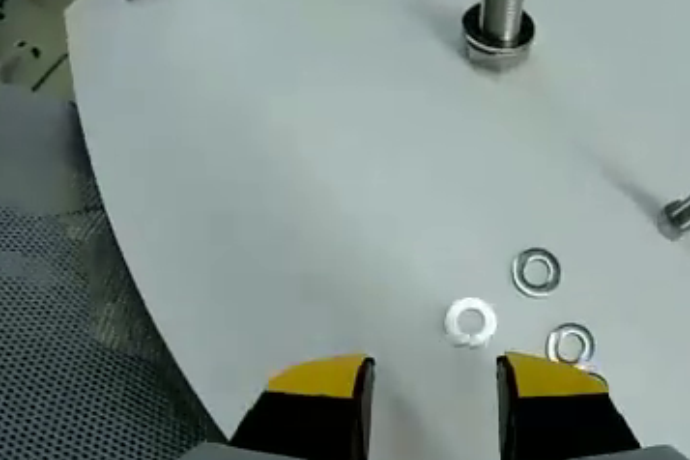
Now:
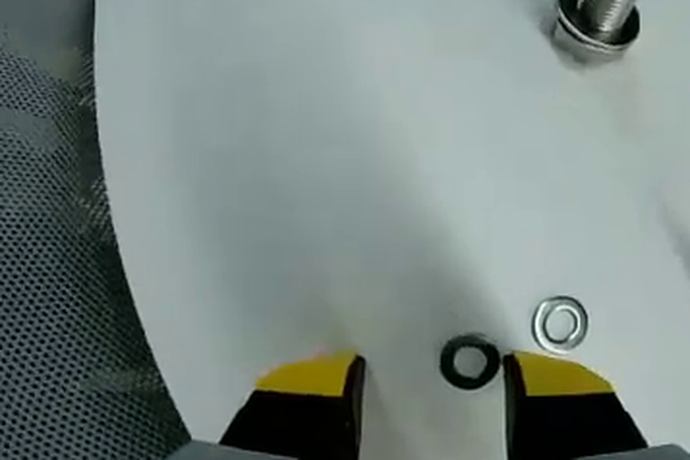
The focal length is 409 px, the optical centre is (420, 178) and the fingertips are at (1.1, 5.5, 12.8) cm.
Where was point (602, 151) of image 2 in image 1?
[529, 131]
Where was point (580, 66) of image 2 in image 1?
[495, 73]
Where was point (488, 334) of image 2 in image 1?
[476, 296]
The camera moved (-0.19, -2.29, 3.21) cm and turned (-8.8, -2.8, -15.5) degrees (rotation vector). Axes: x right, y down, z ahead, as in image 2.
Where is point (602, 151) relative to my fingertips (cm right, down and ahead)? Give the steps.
Match in image 1: (529, 131)
Lens distortion: small
With the camera's turn undone = (529, 131) rotated by (8.8, 2.8, 15.5) degrees = (571, 101)
Shift in y = 101 - 151 = -50 px
Pixels from centre = 101 - 178 = -77 px
Depth = (focal length * move down - pixels from centre * move ahead) / shift = (409 * (-2.29) - (-77) * 3.21) / (-50) = (-936.61 - (-247.17)) / (-50) = -689.44 / (-50) = 13.8 cm
Right of the camera ≈ 6.6 cm
Down from the camera ≈ -1.0 cm
Offset = (right, down, depth) - fingertips = (6.6, -1.0, 13.8) - (1.1, 5.5, 12.8) = (5.5, -6.5, 1.0) cm
Is that point where the fingertips would close? no
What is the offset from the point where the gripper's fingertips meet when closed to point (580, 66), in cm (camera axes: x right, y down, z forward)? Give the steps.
Match in image 1: (495, 73)
Lens distortion: too large to triangulate
Estimated depth ≈ 15.0 cm
Right of the camera ≈ 6.4 cm
Down from the camera ≈ -4.5 cm
Offset = (right, down, depth) - fingertips = (6.4, -4.5, 15.0) - (1.1, 5.5, 12.8) = (5.3, -10.0, 2.2) cm
Is that point where the fingertips would close? no
